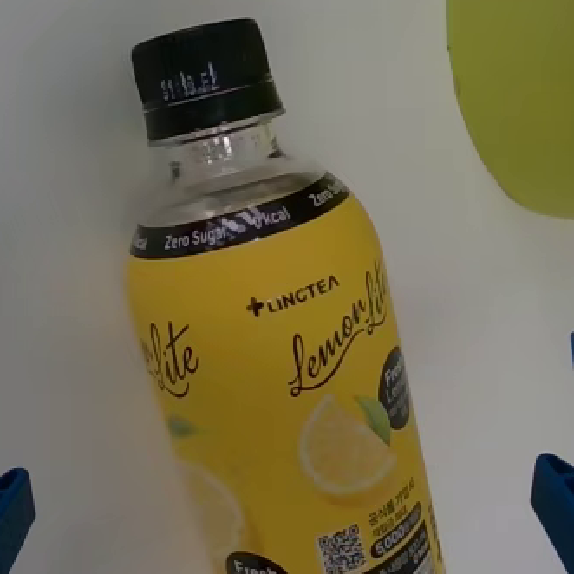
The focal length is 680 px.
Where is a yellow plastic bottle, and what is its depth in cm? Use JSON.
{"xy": [295, 455], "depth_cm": 15.0}
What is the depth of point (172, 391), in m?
0.155
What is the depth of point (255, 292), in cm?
13.9
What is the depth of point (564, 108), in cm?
22.5
